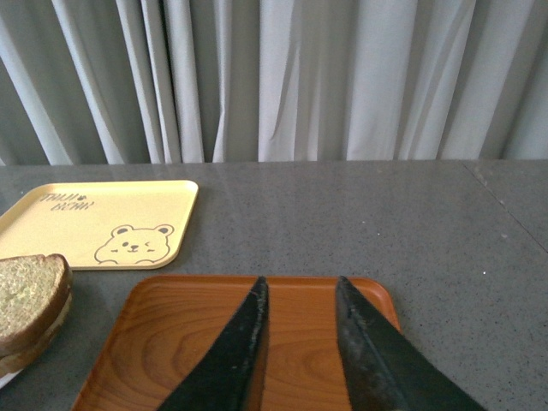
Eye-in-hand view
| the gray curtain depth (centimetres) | 62 |
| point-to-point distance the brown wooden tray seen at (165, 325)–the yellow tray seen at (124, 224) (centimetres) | 23 |
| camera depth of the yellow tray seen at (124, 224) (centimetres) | 54 |
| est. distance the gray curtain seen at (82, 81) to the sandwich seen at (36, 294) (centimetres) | 45 |
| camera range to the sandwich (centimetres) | 32 |
